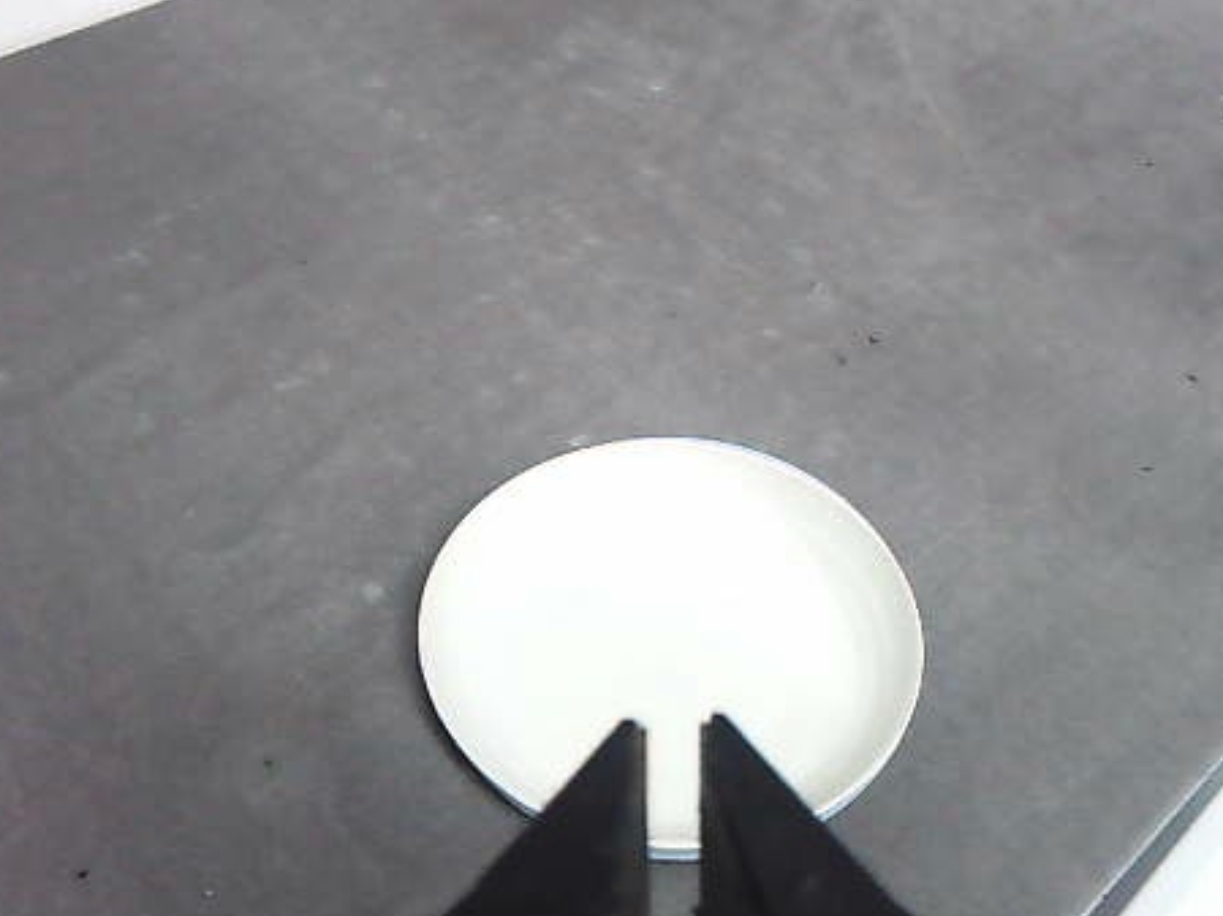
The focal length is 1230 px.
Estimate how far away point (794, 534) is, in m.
0.552
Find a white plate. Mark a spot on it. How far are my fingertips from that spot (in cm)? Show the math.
Where the fingertips would meet: at (685, 754), depth ≈ 12.3 cm
White plate: at (650, 580), depth ≈ 53.8 cm
Ahead = object depth − fingertip depth = 53.8 − 12.3 = 41.5 cm
Right of the fingertips ≈ -1.2 cm
Down from the fingertips ≈ 2.4 cm
Straight-line distance = √(ahead² + right² + down²) = √(41.5² + (-1.2)² + 2.4²) = 41.6 cm
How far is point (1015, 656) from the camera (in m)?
0.527
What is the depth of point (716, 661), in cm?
51.6
